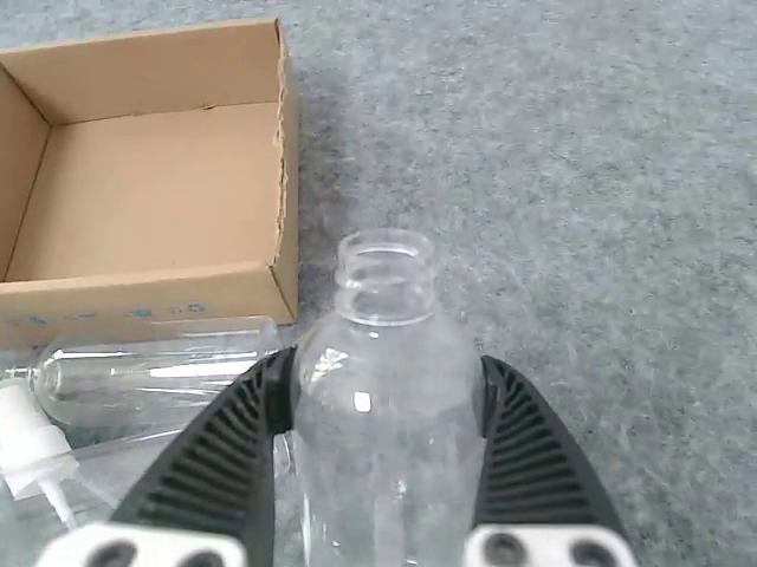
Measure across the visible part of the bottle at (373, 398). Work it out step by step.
True size ~ 4.3 cm
Edge pixels: (293, 398), (481, 398)
Size in the image = 481 - 293 = 188 px
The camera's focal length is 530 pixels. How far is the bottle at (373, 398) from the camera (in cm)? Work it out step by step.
Distance = focal length * true size / size in the image = 530 * 4.3 / 188 = 12.1 cm
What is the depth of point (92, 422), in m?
0.238
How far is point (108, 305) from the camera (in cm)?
21.9
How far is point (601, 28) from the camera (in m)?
0.370
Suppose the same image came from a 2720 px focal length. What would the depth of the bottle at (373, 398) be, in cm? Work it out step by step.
Distance = focal length * true size / size in the image = 2720 * 4.3 / 188 = 62.2 cm
